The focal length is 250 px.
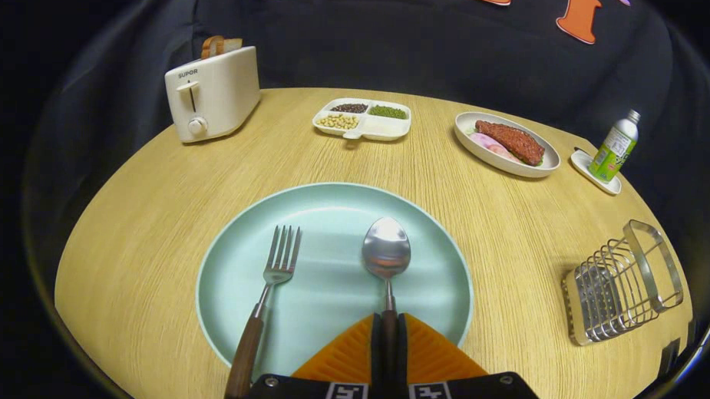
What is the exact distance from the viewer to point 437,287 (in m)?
0.17

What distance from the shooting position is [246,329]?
0.13 metres

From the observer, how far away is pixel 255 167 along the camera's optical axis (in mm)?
303

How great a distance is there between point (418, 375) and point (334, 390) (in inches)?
1.34

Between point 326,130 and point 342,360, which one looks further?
point 326,130

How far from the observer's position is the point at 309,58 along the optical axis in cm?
62.2

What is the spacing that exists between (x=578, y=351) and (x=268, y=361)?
255 millimetres

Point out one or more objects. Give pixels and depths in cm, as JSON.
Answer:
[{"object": "toaster", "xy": [213, 93], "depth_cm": 30.2}]

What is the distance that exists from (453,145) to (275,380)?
40.3 centimetres

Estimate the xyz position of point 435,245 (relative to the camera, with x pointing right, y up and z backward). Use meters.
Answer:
(0.065, -0.043, -0.193)

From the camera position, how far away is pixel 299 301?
0.539 feet

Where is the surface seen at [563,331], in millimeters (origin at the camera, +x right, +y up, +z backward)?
(177, -131, -131)

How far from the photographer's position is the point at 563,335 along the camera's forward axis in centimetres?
12.8

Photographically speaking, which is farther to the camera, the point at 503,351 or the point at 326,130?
the point at 326,130

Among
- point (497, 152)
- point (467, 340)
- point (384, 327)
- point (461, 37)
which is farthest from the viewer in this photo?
point (461, 37)

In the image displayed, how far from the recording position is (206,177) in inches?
11.37

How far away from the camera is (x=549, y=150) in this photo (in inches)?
13.87

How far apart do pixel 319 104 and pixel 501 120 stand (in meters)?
0.37
